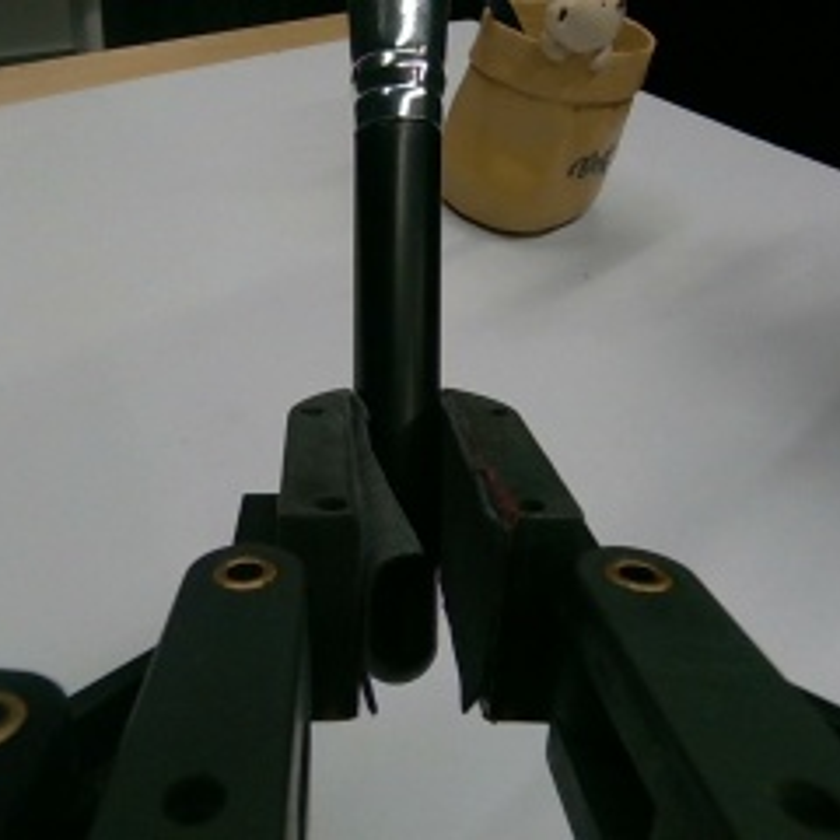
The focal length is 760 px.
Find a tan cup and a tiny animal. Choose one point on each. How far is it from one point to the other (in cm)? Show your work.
Tan cup: pixel (537, 120), depth ~ 30.3 cm
Tiny animal: pixel (582, 33), depth ~ 27.3 cm
Offset across the image ~ 2.2 cm
Depth offset = 30.3 - 27.3 = 3.0 cm
Distance = sqrt(offset across the image**2 + depth offset**2) = sqrt(2.2**2 + 3.0**2) = 3.7 cm
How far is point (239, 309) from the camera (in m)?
0.277
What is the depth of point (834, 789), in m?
0.044
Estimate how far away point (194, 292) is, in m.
0.282
